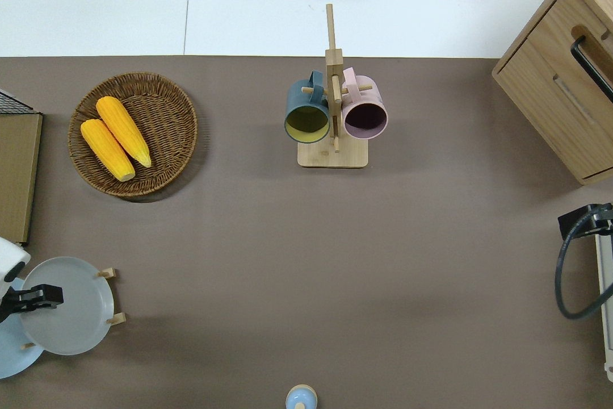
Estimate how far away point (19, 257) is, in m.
0.540
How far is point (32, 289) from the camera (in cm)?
63.8
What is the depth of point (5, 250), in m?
0.536
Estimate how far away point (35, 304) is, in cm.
63.4
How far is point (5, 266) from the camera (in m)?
0.527
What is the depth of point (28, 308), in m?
0.622
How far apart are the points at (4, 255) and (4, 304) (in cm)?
7.9
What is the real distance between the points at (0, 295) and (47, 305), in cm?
14.0
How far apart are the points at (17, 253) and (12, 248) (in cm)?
1.1
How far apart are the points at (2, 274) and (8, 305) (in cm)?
7.7
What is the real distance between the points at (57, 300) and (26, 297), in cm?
4.5
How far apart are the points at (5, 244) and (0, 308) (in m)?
0.091
